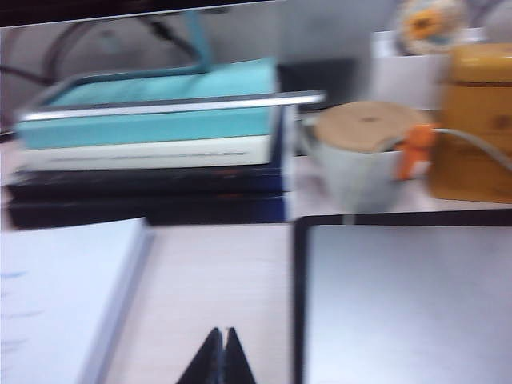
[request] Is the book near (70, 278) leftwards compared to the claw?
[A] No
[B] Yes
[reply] [B] Yes
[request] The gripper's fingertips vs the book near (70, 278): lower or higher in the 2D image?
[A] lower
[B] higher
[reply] [A] lower
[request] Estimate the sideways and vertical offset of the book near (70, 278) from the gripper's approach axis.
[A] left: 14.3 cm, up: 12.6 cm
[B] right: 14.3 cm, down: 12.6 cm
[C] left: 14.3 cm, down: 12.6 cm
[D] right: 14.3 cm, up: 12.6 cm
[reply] [C] left: 14.3 cm, down: 12.6 cm
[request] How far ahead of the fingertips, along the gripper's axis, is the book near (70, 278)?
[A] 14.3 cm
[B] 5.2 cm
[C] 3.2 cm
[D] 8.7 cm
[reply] [A] 14.3 cm
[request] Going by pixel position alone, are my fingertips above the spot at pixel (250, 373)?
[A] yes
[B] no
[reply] [A] yes
